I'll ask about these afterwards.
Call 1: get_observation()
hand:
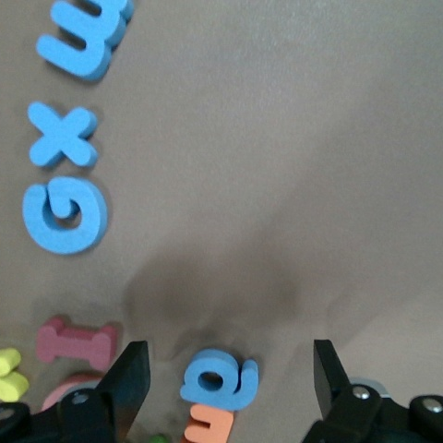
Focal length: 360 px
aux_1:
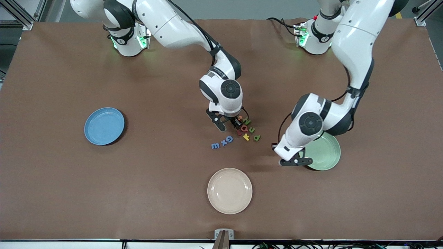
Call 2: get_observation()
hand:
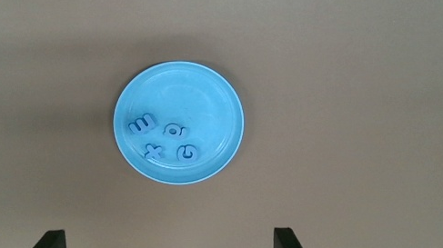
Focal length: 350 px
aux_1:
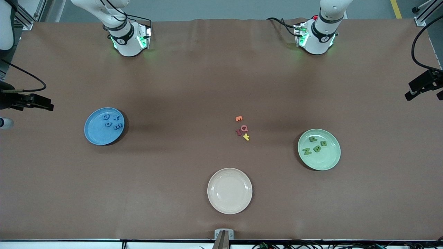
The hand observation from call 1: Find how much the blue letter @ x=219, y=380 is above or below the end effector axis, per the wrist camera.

0.6in down

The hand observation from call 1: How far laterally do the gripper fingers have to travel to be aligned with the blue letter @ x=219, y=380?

0.2in left

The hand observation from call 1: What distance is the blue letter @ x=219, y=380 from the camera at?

6.6in

